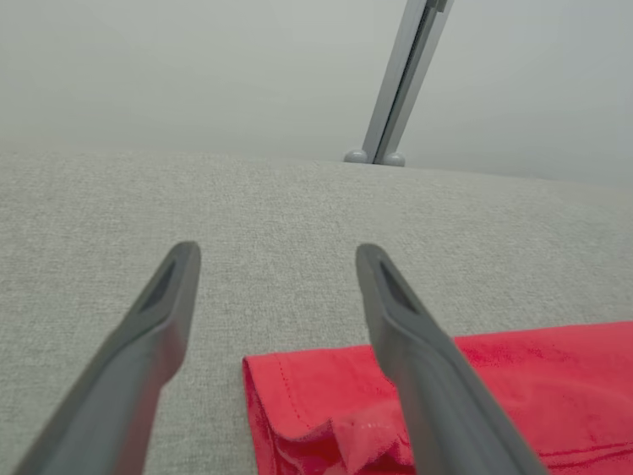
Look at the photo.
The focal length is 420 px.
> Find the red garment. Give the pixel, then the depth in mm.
[554, 407], 192 mm
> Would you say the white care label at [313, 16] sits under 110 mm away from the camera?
There isn't a white care label in this view.
